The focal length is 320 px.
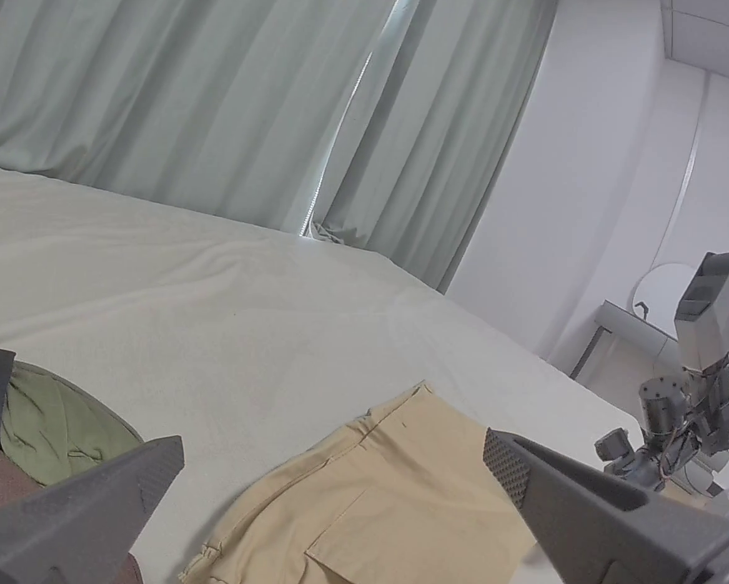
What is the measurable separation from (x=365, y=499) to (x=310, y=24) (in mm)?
1360

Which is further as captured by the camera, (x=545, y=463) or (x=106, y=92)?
(x=106, y=92)

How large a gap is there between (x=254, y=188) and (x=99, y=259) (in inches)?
32.30

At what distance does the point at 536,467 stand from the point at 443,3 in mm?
1833

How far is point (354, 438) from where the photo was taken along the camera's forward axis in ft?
1.202

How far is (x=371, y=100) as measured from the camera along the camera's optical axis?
129.0cm

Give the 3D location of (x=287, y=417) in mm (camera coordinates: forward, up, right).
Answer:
(352, -145, -87)

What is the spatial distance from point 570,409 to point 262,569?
2.938ft

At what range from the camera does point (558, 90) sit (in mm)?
1895

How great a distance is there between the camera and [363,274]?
120.0cm

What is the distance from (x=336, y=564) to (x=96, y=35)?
1.226 metres

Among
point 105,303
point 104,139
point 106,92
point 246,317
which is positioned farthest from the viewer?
point 104,139

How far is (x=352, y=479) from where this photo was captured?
0.972 feet

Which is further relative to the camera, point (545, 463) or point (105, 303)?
point (105, 303)

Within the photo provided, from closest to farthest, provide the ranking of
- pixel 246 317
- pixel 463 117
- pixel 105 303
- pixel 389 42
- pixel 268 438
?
pixel 268 438 → pixel 105 303 → pixel 246 317 → pixel 389 42 → pixel 463 117

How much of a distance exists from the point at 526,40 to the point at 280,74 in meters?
1.827

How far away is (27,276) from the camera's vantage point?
0.983 ft

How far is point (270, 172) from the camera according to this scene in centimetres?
118.9

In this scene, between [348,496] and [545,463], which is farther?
[348,496]

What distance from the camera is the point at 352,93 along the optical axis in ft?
3.997

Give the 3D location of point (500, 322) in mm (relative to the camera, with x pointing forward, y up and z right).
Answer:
(2193, -217, 943)

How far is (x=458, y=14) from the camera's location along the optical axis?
1288mm

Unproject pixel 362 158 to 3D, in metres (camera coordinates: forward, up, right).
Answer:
(1.431, 0.615, -0.004)
